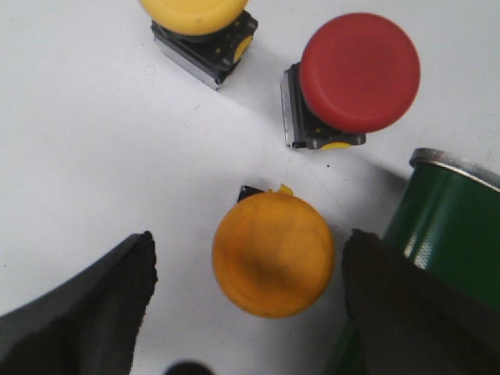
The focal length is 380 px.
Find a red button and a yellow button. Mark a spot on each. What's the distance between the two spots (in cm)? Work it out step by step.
Red button: pixel (360, 66), depth ≈ 12.1 cm
Yellow button: pixel (186, 17), depth ≈ 12.0 cm
Gap in the image plane ≈ 5.6 cm
Depth gap = 12.1 - 12.0 = 0.1 cm
Straight-line distance = √(gap in the image plane² + depth gap²) = √(5.6² + 0.1²) = 5.6 cm
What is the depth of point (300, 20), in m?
0.20
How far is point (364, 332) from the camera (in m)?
0.10
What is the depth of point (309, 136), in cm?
15.7
